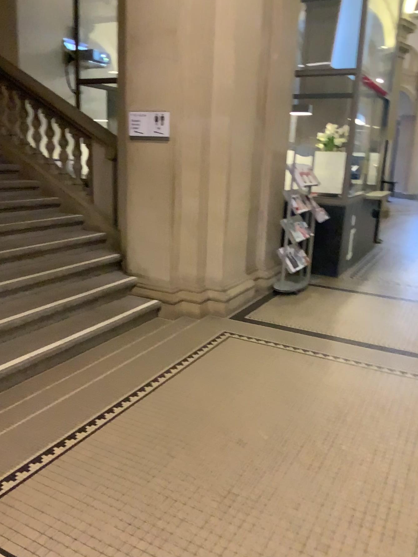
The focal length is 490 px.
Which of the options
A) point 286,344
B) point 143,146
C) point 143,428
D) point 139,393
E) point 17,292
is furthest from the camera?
point 143,146

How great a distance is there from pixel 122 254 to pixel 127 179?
29.6 inches

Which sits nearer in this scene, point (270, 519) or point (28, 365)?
point (270, 519)

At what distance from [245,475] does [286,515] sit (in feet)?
1.00

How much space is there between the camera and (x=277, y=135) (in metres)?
4.87

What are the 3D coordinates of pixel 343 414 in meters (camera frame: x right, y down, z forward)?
(0.81, 0.82, 3.00)

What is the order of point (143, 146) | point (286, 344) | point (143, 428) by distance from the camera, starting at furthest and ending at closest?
point (143, 146), point (286, 344), point (143, 428)

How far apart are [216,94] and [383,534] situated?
3524 mm

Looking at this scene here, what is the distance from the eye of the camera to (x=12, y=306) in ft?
12.0

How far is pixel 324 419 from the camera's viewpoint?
294 cm

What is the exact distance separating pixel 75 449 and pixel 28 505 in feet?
1.39

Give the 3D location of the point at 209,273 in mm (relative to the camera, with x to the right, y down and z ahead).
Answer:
(5, -48, 4676)

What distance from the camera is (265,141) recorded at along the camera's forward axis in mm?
4841

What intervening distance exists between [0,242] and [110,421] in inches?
86.1

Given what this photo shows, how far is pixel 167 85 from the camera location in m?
4.24

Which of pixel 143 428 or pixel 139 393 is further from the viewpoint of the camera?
pixel 139 393

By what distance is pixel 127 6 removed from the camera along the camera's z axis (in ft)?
13.6

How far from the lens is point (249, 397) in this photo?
3147 mm

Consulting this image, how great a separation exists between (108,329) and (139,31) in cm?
253

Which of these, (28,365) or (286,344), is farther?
(286,344)

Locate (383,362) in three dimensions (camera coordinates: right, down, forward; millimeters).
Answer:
(1334, 644, 3804)

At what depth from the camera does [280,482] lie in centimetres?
235

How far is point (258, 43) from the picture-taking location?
14.8ft
